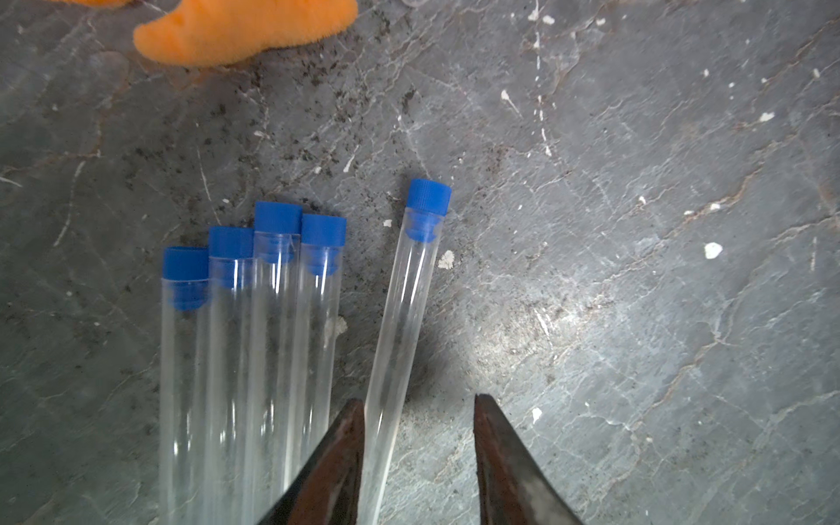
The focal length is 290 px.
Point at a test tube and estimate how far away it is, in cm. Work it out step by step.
Location: (427, 204)
Edge pixels: (376, 348), (413, 356)
Apparent size = sqrt((413 - 376)^2 + (356 - 348)^2) = 38 px
Physical size: about 1.5 cm
Distance = focal length * physical size / apparent size = 290 * 1.5 / 38 = 11.4 cm
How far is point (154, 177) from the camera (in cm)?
11.3
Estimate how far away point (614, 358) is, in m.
0.124
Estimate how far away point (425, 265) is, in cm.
11.9
